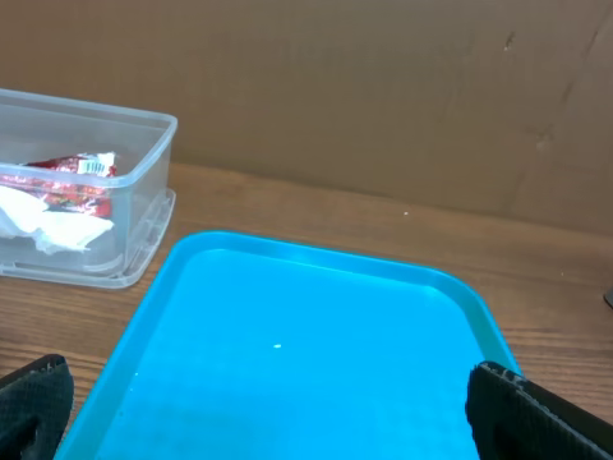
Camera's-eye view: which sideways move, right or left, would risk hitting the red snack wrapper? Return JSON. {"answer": "left"}
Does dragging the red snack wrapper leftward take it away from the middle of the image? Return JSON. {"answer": "yes"}
